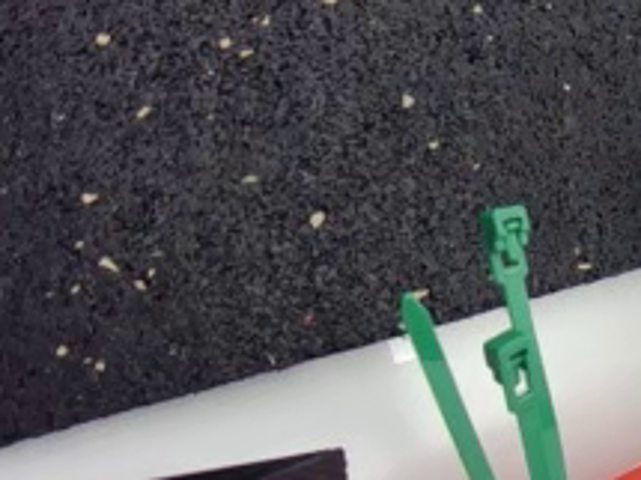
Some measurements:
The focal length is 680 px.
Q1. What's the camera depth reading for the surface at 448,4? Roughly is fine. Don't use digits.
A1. two hundred sixteen millimetres

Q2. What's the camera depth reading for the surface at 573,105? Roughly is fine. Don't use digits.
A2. two hundred fifteen millimetres

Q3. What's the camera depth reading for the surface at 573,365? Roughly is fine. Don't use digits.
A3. two hundred seventeen millimetres

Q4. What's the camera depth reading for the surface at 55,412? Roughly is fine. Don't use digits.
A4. one hundred eighty-nine millimetres

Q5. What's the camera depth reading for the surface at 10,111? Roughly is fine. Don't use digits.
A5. one hundred ninety-eight millimetres

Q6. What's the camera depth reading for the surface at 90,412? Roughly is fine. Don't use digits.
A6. one hundred ninety millimetres

